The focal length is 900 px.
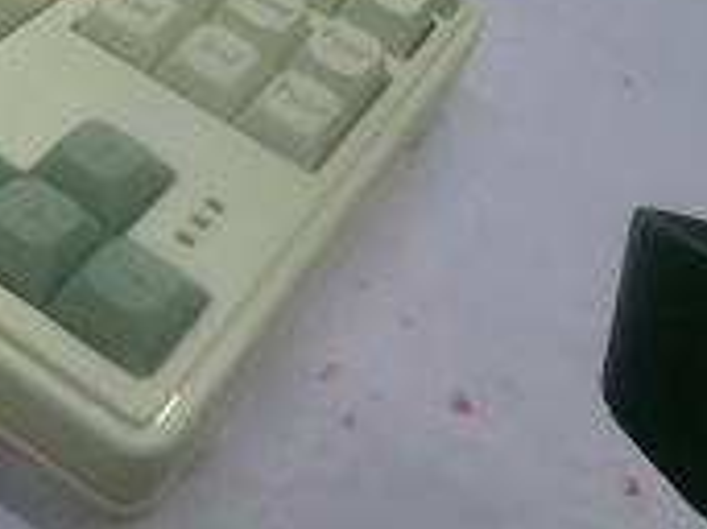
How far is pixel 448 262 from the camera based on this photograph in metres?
0.212

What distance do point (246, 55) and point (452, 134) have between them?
3.31 inches

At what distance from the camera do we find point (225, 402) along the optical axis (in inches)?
5.84

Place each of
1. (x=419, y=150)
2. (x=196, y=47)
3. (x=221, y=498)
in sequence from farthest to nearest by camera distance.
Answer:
1. (x=419, y=150)
2. (x=196, y=47)
3. (x=221, y=498)

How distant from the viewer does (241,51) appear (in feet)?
0.580

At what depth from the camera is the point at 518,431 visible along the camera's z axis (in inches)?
7.40

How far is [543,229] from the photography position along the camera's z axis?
23.3 centimetres

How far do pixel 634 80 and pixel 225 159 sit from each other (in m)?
0.178

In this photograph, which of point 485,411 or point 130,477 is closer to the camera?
point 130,477

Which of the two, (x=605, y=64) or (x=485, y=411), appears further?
(x=605, y=64)

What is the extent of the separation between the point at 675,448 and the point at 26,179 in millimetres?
100

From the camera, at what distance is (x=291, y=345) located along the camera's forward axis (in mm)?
179

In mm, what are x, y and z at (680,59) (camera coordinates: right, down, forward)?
(108, -69, 321)

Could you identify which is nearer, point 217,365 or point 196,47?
point 217,365

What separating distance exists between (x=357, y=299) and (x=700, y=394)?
10.8cm

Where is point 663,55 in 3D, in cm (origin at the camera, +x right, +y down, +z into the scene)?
(10.2, -7.1, 32.0)

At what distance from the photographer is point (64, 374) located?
0.129 metres

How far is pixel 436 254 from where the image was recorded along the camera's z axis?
0.695ft

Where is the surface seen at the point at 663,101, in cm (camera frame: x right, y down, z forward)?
(9.5, -5.1, 29.8)

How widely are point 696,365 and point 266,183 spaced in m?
0.094

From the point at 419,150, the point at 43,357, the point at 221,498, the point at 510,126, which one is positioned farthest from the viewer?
the point at 510,126

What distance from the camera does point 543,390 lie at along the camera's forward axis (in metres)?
0.198

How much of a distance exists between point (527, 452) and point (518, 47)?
5.79 inches
